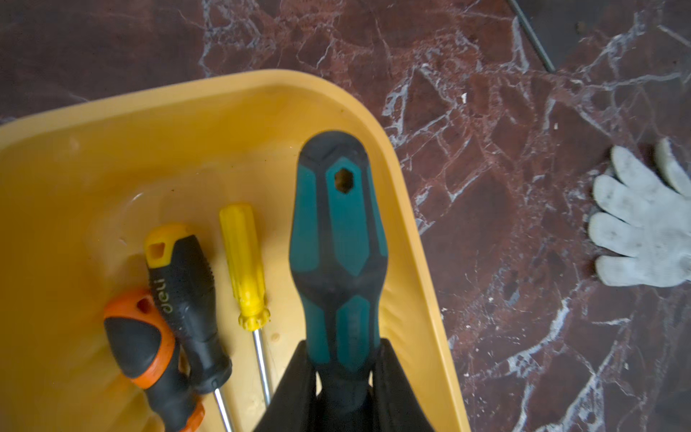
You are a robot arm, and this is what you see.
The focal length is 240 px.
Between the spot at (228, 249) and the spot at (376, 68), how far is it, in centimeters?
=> Estimated: 15.1 centimeters.
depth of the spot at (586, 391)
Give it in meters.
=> I'd estimate 0.242 meters.
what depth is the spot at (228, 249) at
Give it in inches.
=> Its depth is about 5.3 inches.
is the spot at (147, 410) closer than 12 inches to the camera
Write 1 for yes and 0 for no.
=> 1
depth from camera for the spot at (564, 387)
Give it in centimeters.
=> Maybe 23.3 centimeters.
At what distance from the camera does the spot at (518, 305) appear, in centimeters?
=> Somewhere near 21.6 centimeters.
